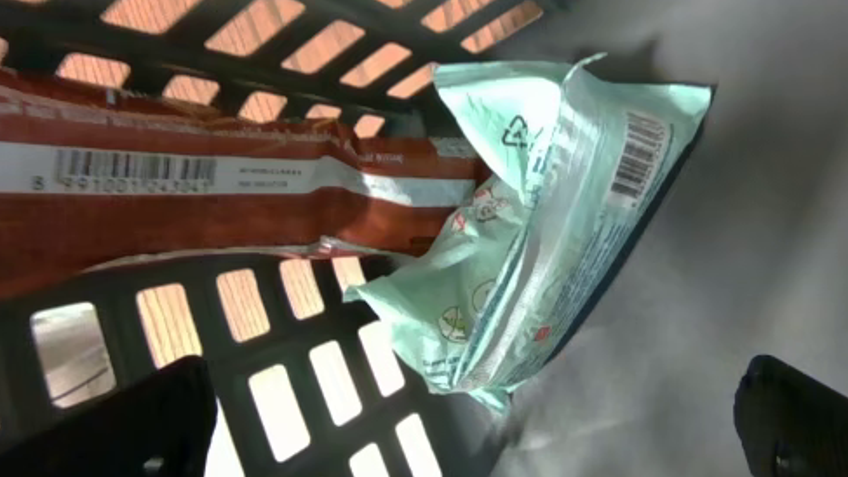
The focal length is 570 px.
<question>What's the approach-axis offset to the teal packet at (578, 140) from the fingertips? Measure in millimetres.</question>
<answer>70</answer>
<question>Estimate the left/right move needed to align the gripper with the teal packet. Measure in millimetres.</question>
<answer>right: 29</answer>
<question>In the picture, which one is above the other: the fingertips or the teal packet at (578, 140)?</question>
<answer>the teal packet at (578, 140)</answer>
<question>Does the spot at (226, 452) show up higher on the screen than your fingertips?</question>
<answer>no</answer>
